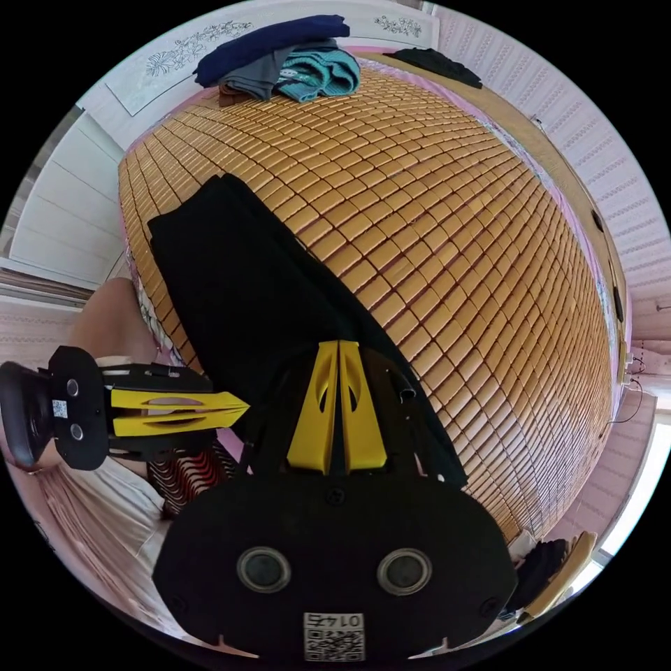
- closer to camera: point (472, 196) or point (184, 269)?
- point (184, 269)
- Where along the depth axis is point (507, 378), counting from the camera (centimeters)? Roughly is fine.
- about 23 cm
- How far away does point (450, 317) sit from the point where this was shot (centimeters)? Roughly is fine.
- about 23 cm
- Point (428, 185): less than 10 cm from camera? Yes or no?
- no
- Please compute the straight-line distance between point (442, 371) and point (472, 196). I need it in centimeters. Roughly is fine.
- about 31 cm
